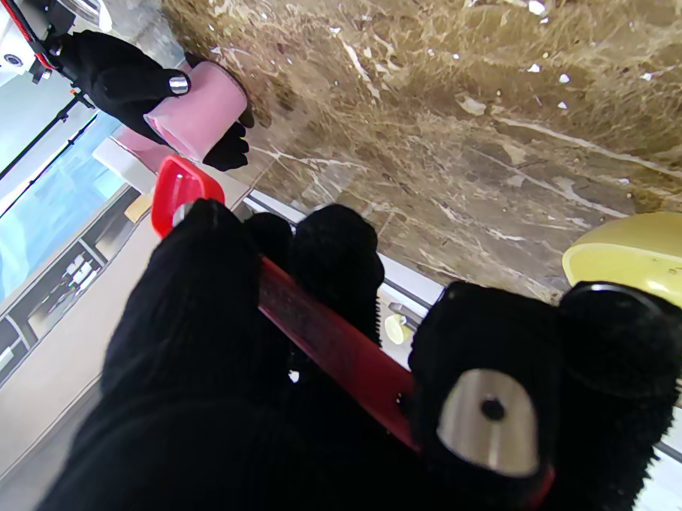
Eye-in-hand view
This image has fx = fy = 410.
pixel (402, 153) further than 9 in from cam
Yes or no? Yes.
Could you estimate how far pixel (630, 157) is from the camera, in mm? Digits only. 186
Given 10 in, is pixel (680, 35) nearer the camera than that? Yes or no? Yes.
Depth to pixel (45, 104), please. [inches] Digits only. 85.0
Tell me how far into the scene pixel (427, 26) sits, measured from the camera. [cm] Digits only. 19.0
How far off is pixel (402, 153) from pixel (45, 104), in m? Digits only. 2.609
